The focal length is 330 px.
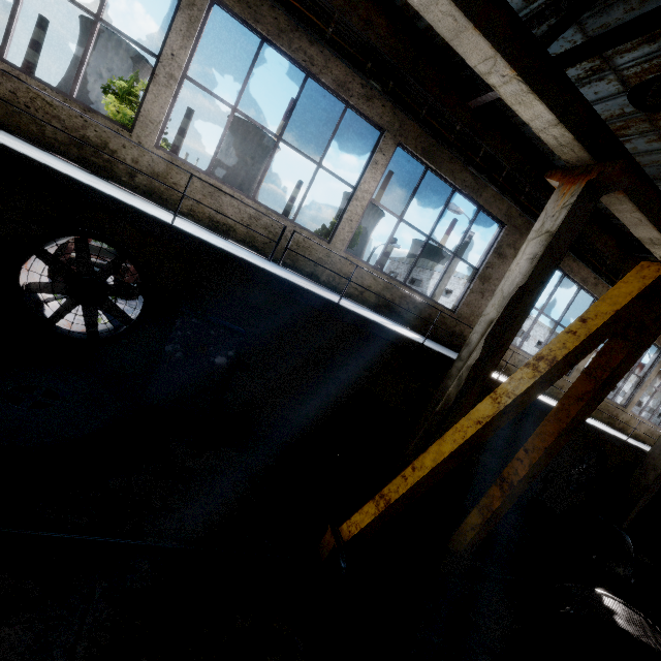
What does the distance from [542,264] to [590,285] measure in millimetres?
6670

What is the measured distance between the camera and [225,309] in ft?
23.4

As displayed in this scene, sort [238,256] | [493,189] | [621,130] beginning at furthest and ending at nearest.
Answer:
[493,189], [621,130], [238,256]

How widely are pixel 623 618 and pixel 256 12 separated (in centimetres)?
1100

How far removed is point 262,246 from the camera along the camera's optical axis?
22.9 feet

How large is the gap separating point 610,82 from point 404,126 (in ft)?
11.7

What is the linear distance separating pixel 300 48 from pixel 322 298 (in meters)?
4.83

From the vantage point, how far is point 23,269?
5859 millimetres

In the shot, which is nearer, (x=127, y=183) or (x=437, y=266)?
(x=127, y=183)

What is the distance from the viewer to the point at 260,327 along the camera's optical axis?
7.51 m

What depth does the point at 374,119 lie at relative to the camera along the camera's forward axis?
6844 mm

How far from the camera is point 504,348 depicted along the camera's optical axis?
5.78m

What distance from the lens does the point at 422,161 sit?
7508 millimetres

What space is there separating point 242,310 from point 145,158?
128 inches

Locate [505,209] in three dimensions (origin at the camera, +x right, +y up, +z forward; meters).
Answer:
(4.49, 3.12, 8.48)

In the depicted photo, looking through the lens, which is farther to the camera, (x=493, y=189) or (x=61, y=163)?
(x=493, y=189)

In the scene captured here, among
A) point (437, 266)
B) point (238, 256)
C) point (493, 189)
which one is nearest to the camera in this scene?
point (238, 256)

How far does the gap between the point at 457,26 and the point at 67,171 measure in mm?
5064

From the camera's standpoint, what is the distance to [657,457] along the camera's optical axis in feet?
30.1

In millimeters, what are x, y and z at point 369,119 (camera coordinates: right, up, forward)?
(806, 4396, 6879)

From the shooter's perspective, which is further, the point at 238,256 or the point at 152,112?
the point at 152,112

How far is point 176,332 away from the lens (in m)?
6.48

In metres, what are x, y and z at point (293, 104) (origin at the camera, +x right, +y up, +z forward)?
(-0.71, 4.36, 6.38)
